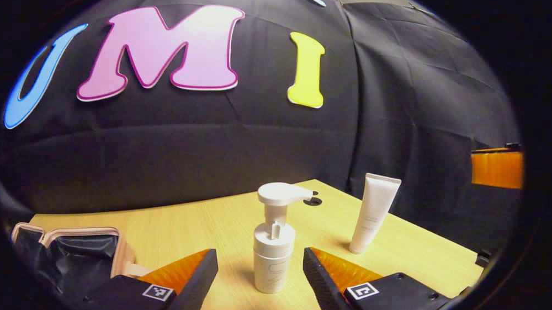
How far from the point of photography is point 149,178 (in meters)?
0.340

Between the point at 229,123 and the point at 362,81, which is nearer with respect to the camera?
the point at 229,123

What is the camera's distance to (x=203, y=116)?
1.211ft

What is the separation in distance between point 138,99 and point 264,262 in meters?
0.391

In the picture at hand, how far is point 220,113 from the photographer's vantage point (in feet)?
1.278

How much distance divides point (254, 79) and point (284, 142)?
0.225 meters

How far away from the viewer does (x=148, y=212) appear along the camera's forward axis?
351mm

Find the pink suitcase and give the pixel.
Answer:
(72,251)

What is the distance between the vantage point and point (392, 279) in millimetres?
57

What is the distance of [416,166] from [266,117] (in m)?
0.679

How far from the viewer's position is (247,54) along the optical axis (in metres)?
0.386

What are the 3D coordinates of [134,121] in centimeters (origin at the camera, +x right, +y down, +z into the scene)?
(-28.5, -8.8, 27.7)

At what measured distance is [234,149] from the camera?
17.37 inches

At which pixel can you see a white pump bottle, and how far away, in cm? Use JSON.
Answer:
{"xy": [274, 240], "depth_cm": 15.9}

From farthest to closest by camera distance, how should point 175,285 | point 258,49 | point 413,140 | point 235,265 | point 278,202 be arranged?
point 413,140, point 258,49, point 235,265, point 278,202, point 175,285

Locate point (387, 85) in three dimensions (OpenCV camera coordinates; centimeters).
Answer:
(52.0, -38.3, 65.2)

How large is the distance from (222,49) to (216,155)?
300 millimetres

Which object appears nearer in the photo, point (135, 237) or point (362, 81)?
point (135, 237)

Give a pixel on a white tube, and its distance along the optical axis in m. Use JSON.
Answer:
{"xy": [374, 212], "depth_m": 0.242}

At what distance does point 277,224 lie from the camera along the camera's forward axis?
0.159 m
